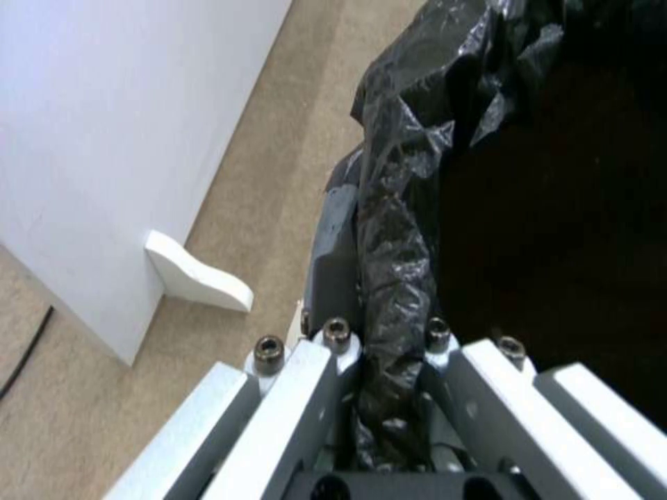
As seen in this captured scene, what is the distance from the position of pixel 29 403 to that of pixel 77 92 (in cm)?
36.1

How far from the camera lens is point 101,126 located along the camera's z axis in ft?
1.221

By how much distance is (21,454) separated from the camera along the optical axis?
0.453 meters

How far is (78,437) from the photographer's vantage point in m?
0.464

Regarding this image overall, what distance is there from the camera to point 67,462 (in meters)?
0.450

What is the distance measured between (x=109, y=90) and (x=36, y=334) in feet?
1.130

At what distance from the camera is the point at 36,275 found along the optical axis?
1.064 ft

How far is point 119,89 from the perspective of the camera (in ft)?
1.283

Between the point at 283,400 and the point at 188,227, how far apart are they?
0.565 metres

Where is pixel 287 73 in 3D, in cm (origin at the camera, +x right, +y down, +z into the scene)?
(-10.5, -31.5, 80.8)

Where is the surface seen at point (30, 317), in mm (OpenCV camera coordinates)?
(-478, 80, 538)

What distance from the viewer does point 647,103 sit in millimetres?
155

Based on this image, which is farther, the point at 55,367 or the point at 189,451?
the point at 55,367

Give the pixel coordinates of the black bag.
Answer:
(396, 229)

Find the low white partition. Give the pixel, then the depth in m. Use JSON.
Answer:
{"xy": [103, 139], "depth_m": 0.378}

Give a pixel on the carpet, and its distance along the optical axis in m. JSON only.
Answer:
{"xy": [278, 160], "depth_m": 0.689}

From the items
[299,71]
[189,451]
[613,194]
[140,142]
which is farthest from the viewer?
[299,71]

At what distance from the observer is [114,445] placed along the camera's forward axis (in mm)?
460

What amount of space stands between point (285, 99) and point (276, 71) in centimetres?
7.9
